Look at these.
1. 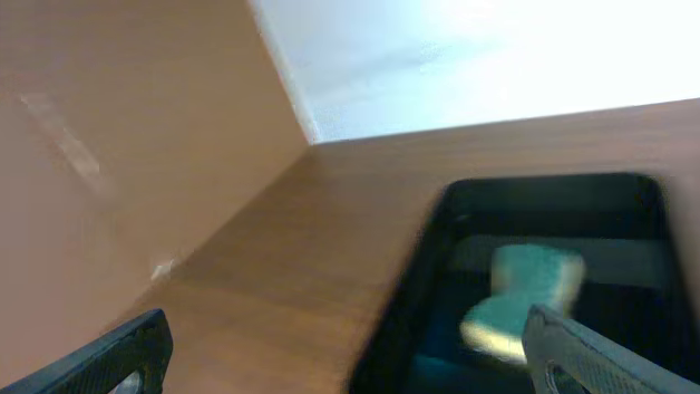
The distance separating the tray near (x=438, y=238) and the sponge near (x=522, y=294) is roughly 11.7cm.
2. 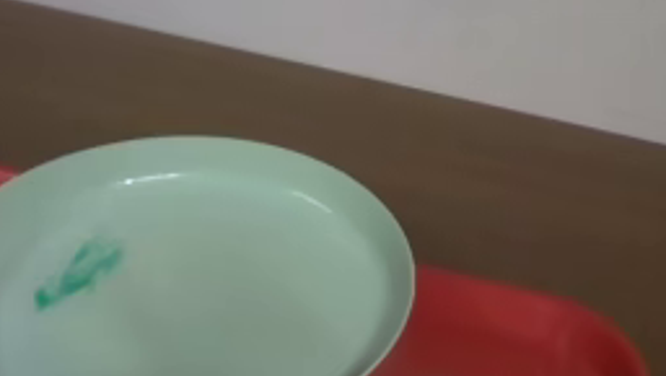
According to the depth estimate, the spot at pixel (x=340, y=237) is 41.3cm from the camera.
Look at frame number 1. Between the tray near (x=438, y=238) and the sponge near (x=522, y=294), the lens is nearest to the sponge.
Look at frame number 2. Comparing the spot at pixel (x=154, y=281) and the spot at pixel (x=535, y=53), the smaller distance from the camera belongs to the spot at pixel (x=154, y=281).
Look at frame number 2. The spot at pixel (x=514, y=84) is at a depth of 61.0cm.
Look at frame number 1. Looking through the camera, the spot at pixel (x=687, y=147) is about 37.7cm away.
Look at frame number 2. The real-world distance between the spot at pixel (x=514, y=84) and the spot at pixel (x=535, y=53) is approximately 2.9cm.
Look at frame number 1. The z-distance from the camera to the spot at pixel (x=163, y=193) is 53.5cm.
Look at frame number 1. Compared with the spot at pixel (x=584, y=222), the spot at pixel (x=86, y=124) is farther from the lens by 12.7cm.
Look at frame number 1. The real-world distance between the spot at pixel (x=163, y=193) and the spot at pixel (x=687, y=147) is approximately 65.3cm.
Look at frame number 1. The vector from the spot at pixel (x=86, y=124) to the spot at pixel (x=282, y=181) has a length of 31.5cm.
